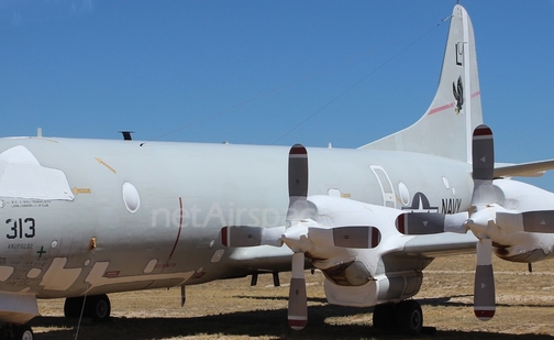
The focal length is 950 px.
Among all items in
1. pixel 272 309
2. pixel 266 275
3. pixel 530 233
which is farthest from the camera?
pixel 266 275

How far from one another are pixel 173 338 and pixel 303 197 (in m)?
4.00

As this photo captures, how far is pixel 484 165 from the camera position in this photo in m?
17.3

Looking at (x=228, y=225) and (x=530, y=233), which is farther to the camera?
(x=228, y=225)

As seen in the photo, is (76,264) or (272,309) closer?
(76,264)

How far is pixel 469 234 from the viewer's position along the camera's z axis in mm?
20749

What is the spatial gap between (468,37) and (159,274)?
1482 centimetres

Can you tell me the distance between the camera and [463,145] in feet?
96.6

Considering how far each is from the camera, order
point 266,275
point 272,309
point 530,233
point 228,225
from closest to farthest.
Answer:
point 530,233
point 228,225
point 272,309
point 266,275

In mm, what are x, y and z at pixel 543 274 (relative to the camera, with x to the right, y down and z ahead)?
(11179, 4392, 40146)

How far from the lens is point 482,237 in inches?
666

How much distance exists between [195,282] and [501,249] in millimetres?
6639

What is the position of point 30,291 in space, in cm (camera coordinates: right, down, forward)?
(-437, 214, 1661)

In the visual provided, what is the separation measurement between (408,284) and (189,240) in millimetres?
4455

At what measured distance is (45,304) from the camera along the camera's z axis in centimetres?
2699

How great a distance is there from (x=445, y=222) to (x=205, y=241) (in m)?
5.00

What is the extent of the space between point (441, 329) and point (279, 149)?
606 cm

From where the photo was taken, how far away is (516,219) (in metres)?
16.6

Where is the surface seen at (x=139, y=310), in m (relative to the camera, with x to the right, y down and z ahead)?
(-3.70, 3.77, 25.22)

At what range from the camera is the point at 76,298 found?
2255 cm

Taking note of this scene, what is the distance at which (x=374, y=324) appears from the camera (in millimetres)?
20030

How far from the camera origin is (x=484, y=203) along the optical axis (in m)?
17.2

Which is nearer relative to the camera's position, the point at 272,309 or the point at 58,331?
the point at 58,331
